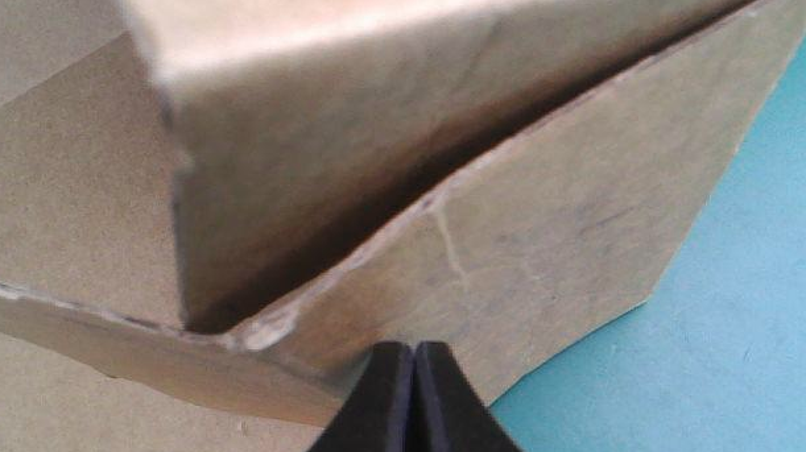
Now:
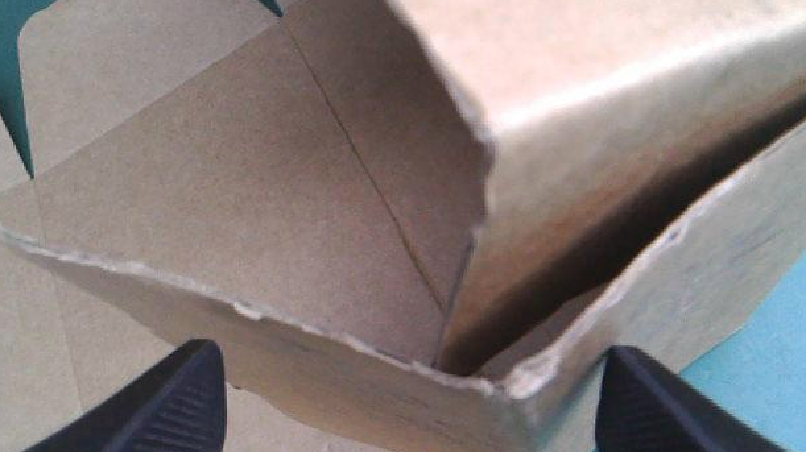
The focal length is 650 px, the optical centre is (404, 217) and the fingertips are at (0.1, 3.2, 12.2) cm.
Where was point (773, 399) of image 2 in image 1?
[675, 372]
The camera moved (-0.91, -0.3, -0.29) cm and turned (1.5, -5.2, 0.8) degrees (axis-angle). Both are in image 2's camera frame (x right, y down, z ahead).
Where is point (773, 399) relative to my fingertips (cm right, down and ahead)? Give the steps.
In image 1: (675, 372)
Lens distortion: small
With the camera's turn undone = (675, 372) rotated by (-1.5, 5.2, -0.8) degrees = (752, 393)
Disparity in x = 752 − 773 = -21 px
Pixels from centre = 752 − 404 = 348 px
Depth = (focal length × move right − pixels from centre × move ahead) ÷ disparity = (650 × (-0.91) − 348 × (-0.29)) ÷ (-21) = (-591.5 − (-100.92)) ÷ (-21) = -490.58 ÷ (-21) = 23.4 cm
Right of the camera ≈ 13.1 cm
Down from the camera ≈ 6.5 cm
Offset = (right, down, depth) − fingertips = (13.1, 6.5, 23.4) − (0.1, 3.2, 12.2) = (13.0, 3.3, 11.2) cm
Between the fingers? no
